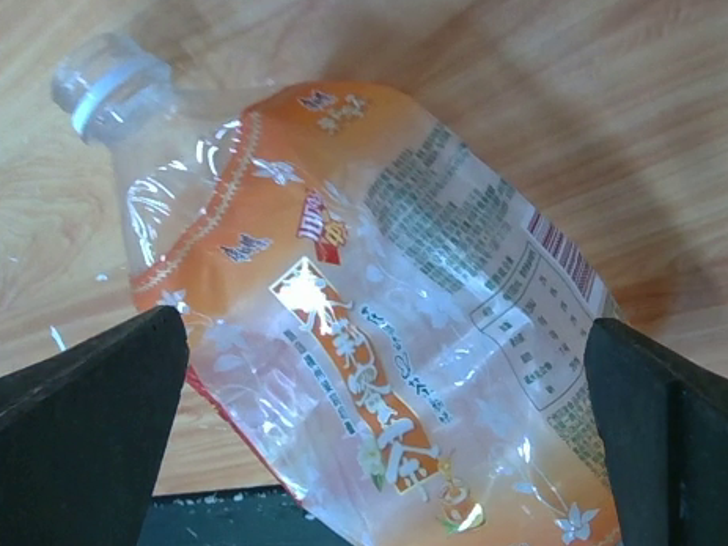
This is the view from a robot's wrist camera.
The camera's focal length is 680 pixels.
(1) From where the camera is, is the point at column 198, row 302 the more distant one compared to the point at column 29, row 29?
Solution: No.
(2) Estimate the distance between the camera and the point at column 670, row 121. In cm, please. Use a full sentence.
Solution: From the lens, the point at column 670, row 121 is about 16.2 centimeters away.
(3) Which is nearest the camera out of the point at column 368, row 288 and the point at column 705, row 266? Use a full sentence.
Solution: Measured from the camera, the closer of the point at column 368, row 288 and the point at column 705, row 266 is the point at column 368, row 288.
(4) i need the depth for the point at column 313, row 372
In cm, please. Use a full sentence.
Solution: Measured from the camera, the point at column 313, row 372 is 16.7 centimeters away.
